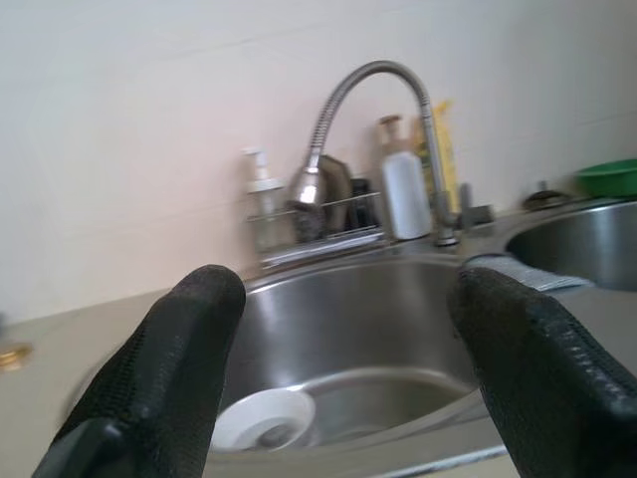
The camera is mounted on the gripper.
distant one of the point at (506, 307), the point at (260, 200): point at (260, 200)
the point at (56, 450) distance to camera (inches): 2
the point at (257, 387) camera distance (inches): 20
